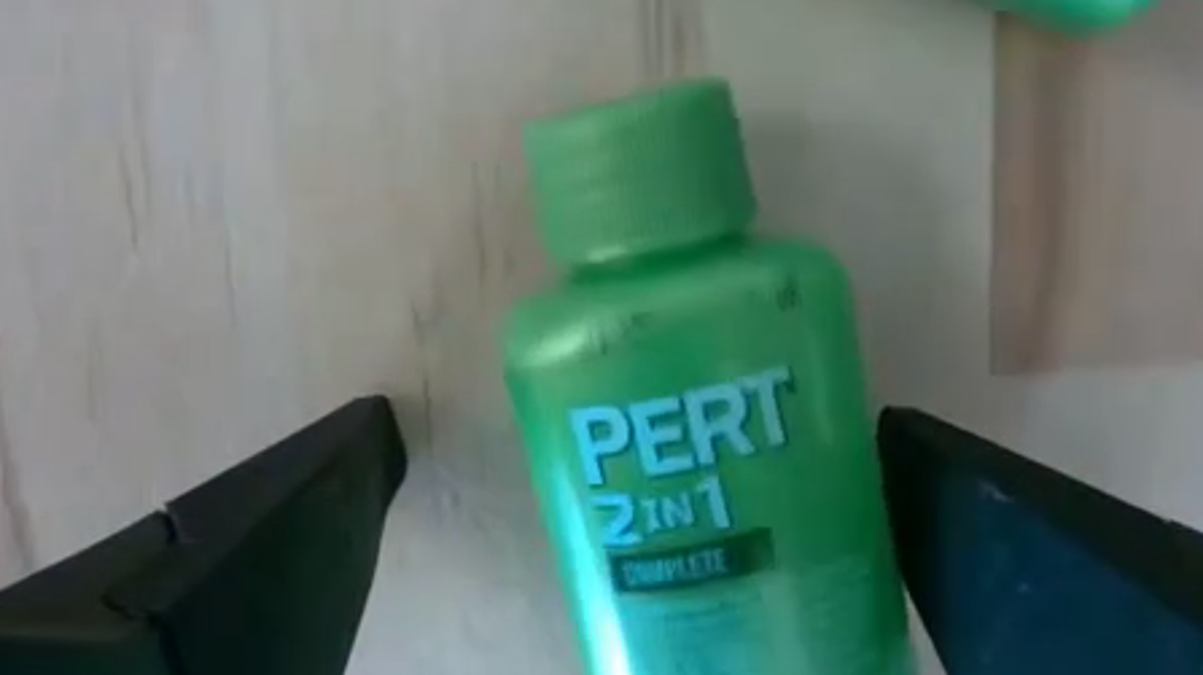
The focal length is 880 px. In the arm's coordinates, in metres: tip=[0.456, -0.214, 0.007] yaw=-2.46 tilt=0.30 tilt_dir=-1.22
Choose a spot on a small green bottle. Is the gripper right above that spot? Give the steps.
Small green bottle: at (722, 520)
Going straight down, the gripper lands at: (632, 460)
Error right in the image: about 0.003 m
Error up in the image: about 0.001 m
Image right, in the arm's axes = (cos(yaw), sin(yaw)) = (cos(-2.46), sin(-2.46)) = (-0.777, -0.630)
Image up, in the arm's axes = (-sin(yaw), cos(yaw)) = (0.630, -0.777)
Move = error right * image right + error up * image up = 0.003 * (-0.777, -0.630) + 0.001 * (0.630, -0.777) = (-0.002, -0.003) m
Goal = tip + move = (0.456, -0.214) + (-0.002, -0.003) = (0.454, -0.217) m
Distance to move = sqrt((-0.002)^2 + (-0.003)^2) = 0.004 m
Lined up (within 0.02 m)? 0.004 < 0.02, so yes
